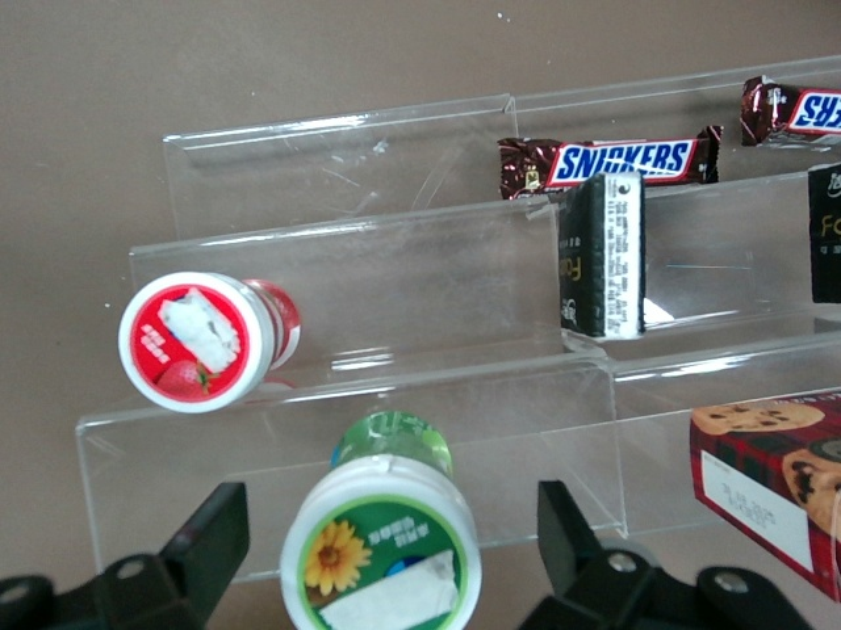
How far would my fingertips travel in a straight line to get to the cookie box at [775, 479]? 0.125 metres
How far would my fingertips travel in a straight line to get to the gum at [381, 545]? 0.022 metres
